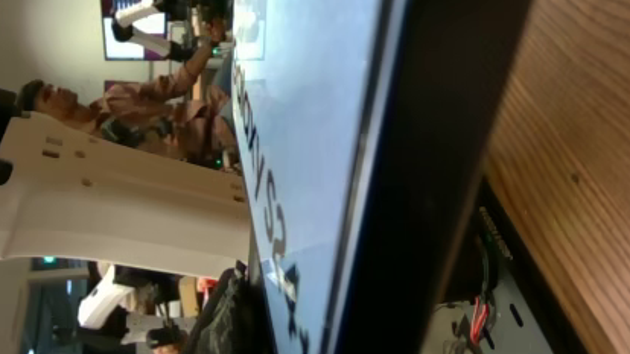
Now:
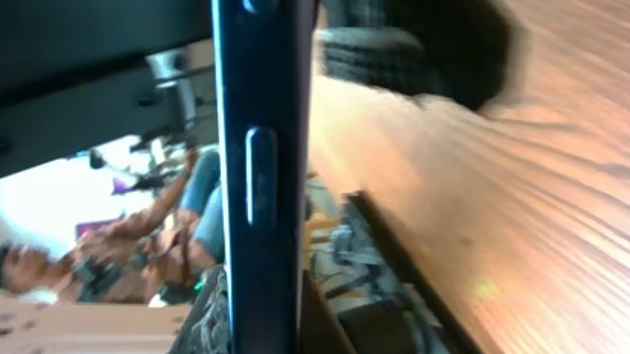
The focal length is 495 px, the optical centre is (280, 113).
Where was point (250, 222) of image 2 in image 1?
moved
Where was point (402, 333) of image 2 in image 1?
[473, 257]
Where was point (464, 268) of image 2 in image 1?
[560, 204]
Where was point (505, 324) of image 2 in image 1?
[599, 274]
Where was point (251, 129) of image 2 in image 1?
moved
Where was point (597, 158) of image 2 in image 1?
out of view
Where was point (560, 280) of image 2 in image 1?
out of view
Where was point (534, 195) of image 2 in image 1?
out of view
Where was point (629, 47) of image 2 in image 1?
out of view
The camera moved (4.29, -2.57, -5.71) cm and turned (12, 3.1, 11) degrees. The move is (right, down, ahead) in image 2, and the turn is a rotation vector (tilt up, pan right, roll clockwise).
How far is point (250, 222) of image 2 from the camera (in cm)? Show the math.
Same point in image 1: it moved, so can't triangulate
Depth by eye ≈ 5.8 cm
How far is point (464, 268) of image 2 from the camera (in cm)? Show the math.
Same point in image 1: (560, 204)
Lens distortion: small
With the camera's turn undone = (560, 204) rotated by (-12, -3.1, -11) degrees = (561, 256)
Parallax in x = 561 − 464 = 97 px
Pixels from centre = 561 − 280 = 281 px
Depth = (focal length × move right − pixels from centre × move ahead) / parallax = (495 × 4.29 − 281 × (-5.71)) / 97 = (2123.55 − (-1604.51)) / 97 = 3728.06 / 97 = 38.4 cm
